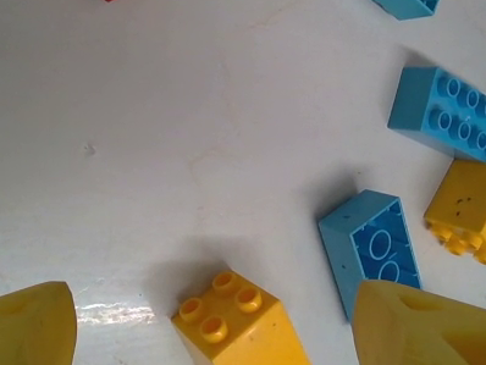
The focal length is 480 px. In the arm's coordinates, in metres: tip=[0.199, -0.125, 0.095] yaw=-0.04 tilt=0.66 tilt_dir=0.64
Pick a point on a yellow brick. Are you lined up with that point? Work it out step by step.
Yellow brick: at (242, 341)
Where the gripper would land if it went straight down: (89, 219)
Error right in the image ≈ 0.041 m
Error up in the image ≈ -0.040 m
Image right, in the arm's axes = (cos(yaw), sin(yaw)) = (cos(-0.04), sin(-0.04)) = (0.999, -0.040)
Image up, in the arm's axes = (-sin(yaw), cos(yaw)) = (0.040, 0.999)
Move = error right * image right + error up * image up = 0.041 * (0.999, -0.040) + (-0.040) * (0.040, 0.999) = (0.039, -0.042) m
New position = tip + move = (0.199, -0.125) + (0.039, -0.042) = (0.238, -0.167) m
Distance to move = sqrt(0.039^2 + (-0.042)^2) = 0.057 m
Lined up (within 0.02 m)? 0.057 >= 0.02, so no
